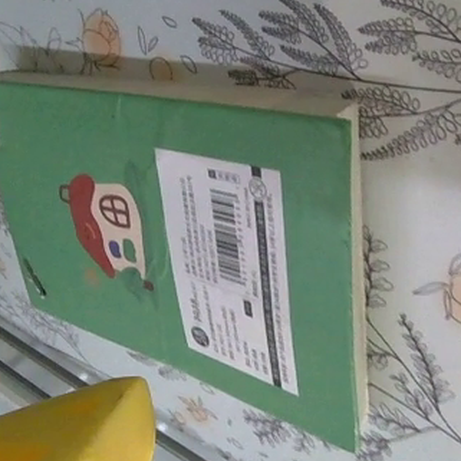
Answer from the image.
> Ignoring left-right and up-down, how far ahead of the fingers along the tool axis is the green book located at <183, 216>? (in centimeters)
6.4 centimeters
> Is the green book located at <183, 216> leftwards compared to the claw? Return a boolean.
true
